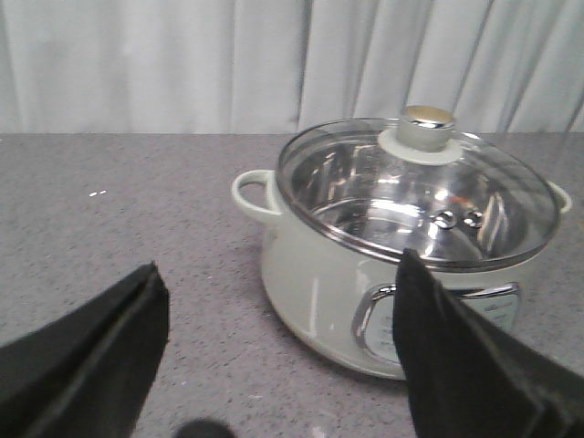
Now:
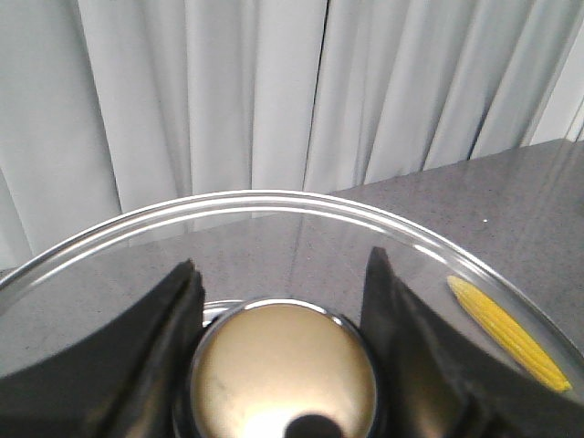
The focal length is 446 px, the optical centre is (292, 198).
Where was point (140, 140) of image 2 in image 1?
[328, 40]
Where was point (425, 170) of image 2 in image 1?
[570, 131]
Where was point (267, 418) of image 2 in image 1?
out of view
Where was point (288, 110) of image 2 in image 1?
[451, 37]
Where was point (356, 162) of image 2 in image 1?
[502, 106]
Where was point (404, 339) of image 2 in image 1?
on the gripper
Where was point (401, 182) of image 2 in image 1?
[544, 135]
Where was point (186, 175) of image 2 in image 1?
[353, 84]
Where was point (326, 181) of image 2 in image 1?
[471, 120]
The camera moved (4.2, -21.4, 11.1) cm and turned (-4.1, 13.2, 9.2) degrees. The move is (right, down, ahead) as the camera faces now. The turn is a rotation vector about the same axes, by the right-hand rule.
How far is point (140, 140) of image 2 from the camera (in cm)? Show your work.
In image 1: (328, 40)
Lens distortion: small
Corrected for the turn = (328, 40) rotated by (4.1, -13.2, -9.2) degrees = (195, 5)
Parallax in y = 5 − 140 = -135 px
Pixels from centre = 5 − 198 = -193 px
Depth = (focal length × move down − pixels from centre × move ahead) / parallax = (446 × (-21.4) − (-193) × 11.1) / (-135) = (-9544.4 − (-2142.3)) / (-135) = -7402.1 / (-135) = 54.8 cm
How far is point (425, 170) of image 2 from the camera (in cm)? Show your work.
In image 1: (570, 131)
Lens distortion: small
Corrected for the turn = (570, 131) rotated by (4.1, -13.2, -9.2) degrees = (432, 74)
Parallax in y = 74 − 170 = -96 px
Pixels from centre = 74 − 198 = -124 px
Depth = (focal length × move down − pixels from centre × move ahead) / parallax = (446 × (-21.4) − (-124) × 11.1) / (-96) = (-9544.4 − (-1376.4)) / (-96) = -8168 / (-96) = 85.1 cm
